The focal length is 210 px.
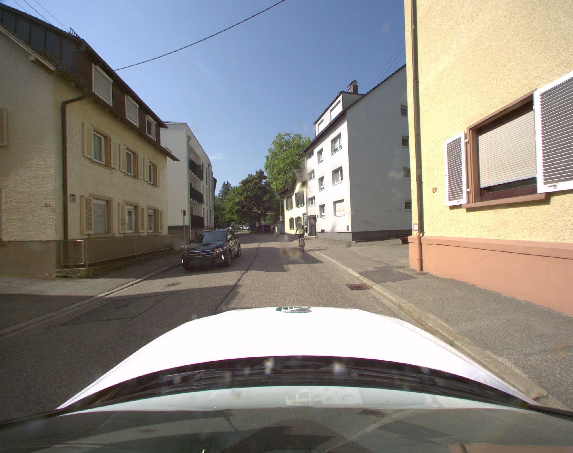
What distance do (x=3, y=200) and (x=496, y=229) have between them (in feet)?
45.3

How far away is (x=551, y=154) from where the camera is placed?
120 inches

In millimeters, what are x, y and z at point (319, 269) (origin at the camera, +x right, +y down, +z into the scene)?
(1017, 1509, 7476)

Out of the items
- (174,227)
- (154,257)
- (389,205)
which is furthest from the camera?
(174,227)

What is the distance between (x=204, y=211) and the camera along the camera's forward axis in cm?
2707

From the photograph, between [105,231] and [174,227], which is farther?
[174,227]

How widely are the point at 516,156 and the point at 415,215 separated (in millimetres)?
2818

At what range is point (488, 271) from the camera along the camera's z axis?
13.3 feet

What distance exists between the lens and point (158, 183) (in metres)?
13.9

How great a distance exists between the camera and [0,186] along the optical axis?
7189 mm

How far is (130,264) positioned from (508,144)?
1249cm

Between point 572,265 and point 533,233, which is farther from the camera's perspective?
point 533,233

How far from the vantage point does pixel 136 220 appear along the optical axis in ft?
38.0

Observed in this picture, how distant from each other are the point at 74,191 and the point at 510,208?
40.6ft

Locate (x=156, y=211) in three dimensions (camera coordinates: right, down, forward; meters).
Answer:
(-8.55, -0.86, 13.69)

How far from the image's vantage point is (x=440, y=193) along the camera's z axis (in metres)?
5.37

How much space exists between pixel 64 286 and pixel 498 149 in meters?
11.3

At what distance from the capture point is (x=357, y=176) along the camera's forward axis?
1734 centimetres

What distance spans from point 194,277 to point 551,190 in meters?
8.26

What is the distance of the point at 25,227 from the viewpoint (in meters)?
7.16

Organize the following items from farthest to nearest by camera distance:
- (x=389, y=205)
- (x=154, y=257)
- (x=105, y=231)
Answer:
(x=389, y=205) > (x=154, y=257) > (x=105, y=231)

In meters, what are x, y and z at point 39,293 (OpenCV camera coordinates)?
(-6.60, 1.76, 5.63)

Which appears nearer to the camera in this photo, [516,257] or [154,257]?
[516,257]
